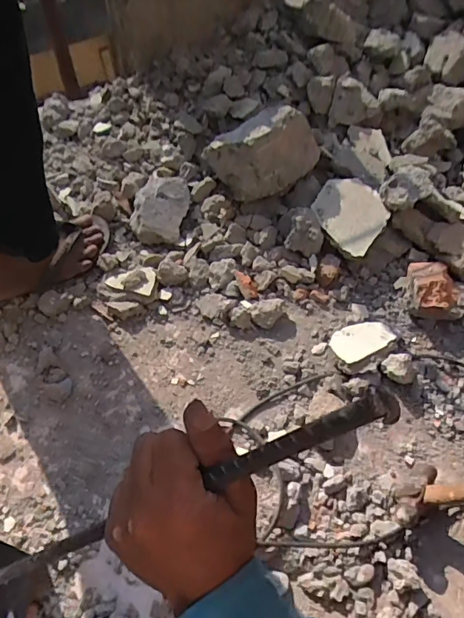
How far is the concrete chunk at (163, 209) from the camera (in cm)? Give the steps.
Endpoints: (153, 174), (153, 245)
Physical size ≈ 13.0 cm
Size in the image = 245 - 174 = 71 px
Focal length ≈ 490 px
Distance from the camera = focal length * physical size / size in the image = 490 * 13.0 / 71 = 89.7 cm
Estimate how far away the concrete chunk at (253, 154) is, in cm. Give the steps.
Endpoints: (216, 176), (308, 122)
Physical size ≈ 19.2 cm
Size in the image = sqrt((308 - 216)^2 + (176 - 122)^2) = 107 px
Distance from the camera = focal length * physical size / size in the image = 490 * 19.2 / 107 = 87.9 cm
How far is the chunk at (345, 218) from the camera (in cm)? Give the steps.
Endpoints: (319, 192), (378, 236)
Physical size ≈ 13.4 cm
Size in the image = sqrt((378 - 319)^2 + (236 - 192)^2) = 74 px
Distance from the camera = focal length * physical size / size in the image = 490 * 13.4 / 74 = 88.7 cm
